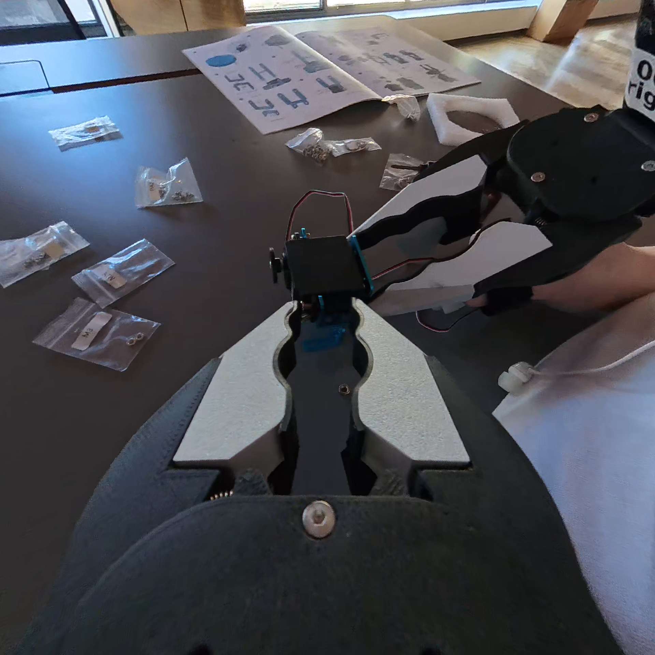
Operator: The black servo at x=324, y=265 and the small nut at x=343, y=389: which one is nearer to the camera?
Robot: That's the black servo.
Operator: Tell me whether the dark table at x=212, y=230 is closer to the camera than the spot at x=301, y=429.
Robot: no
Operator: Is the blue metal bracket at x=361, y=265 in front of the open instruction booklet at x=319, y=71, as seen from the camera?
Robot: yes
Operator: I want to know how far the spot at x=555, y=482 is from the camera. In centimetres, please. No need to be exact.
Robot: Roughly 12 centimetres from the viewpoint.
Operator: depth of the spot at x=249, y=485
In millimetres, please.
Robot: Around 59 millimetres.
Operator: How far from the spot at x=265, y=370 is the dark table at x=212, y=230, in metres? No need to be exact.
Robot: They're about 0.21 metres apart.
